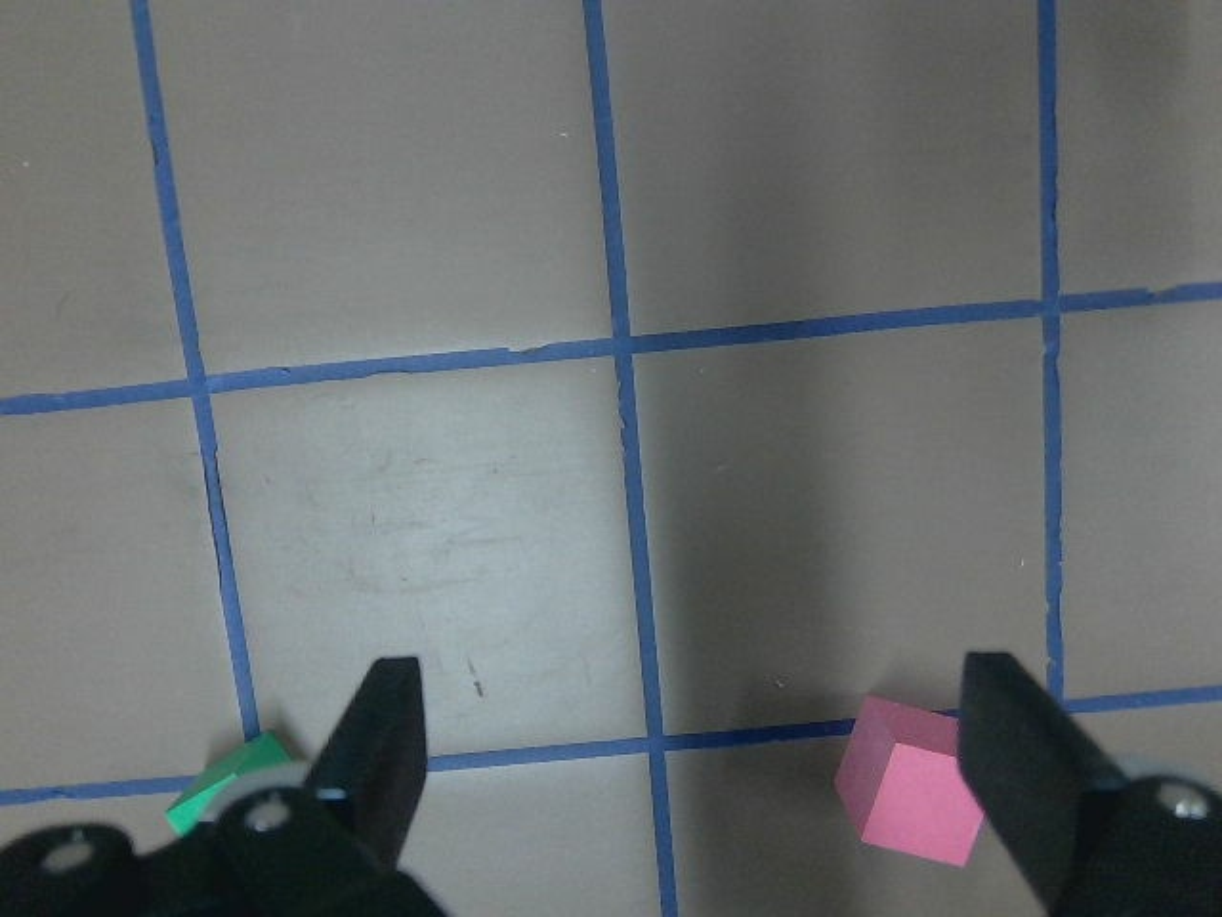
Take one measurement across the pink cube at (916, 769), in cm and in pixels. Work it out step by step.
Real size ≈ 7.9 cm
Endpoints: (896, 848), (931, 713)
Size in pixels = √((931 - 896)² + (848 - 713)²) = 139 px
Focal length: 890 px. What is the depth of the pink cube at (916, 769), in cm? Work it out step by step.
Depth = focal length × real size / size in pixels = 890 × 7.9 / 139 = 50.6 cm
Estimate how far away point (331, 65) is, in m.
0.482
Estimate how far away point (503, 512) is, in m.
0.520
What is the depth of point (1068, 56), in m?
0.481
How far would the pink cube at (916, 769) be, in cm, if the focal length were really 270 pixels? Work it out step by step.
Depth = focal length × real size / size in pixels = 270 × 7.9 / 139 = 15.3 cm
